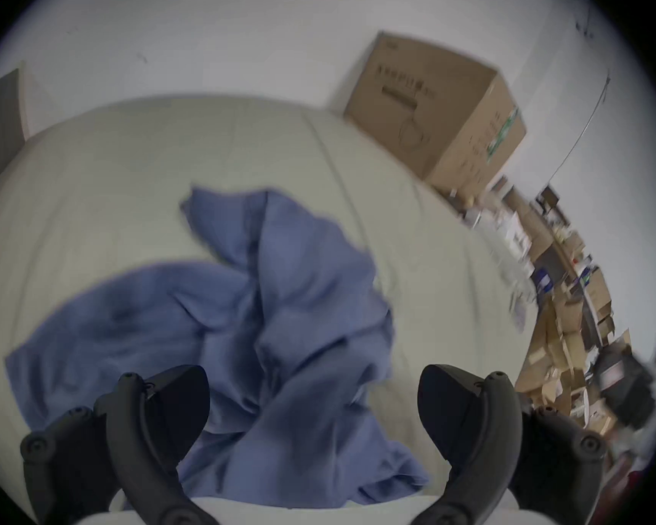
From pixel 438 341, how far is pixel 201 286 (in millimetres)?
303

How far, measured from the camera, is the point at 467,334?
30.7 cm

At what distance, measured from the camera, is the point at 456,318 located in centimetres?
31.7

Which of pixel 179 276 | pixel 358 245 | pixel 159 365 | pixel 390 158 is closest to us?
pixel 159 365

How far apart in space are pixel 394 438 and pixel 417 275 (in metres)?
0.24

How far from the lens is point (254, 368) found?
169 millimetres

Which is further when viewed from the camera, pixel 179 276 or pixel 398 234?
pixel 398 234

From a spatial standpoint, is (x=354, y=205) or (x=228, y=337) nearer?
(x=228, y=337)

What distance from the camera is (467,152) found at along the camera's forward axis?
1.992 ft

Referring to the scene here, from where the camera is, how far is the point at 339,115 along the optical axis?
0.88 m

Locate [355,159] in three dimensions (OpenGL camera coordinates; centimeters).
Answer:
(7.7, 27.4, -53.4)

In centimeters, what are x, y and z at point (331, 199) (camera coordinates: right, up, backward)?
(0.6, 10.7, -35.8)

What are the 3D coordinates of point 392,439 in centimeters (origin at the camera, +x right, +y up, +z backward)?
(6.9, -17.7, -16.5)

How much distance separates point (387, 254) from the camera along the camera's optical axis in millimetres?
328

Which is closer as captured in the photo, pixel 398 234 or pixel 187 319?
pixel 187 319

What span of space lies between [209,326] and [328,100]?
1.08 meters

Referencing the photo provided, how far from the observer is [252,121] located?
0.47 meters

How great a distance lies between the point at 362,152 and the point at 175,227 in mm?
566

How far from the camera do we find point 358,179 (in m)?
0.45

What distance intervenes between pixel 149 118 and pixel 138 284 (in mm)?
516

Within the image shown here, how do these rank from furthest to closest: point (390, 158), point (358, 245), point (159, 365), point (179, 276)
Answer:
1. point (390, 158)
2. point (358, 245)
3. point (179, 276)
4. point (159, 365)

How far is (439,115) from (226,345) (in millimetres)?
835

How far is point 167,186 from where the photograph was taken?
0.23 metres
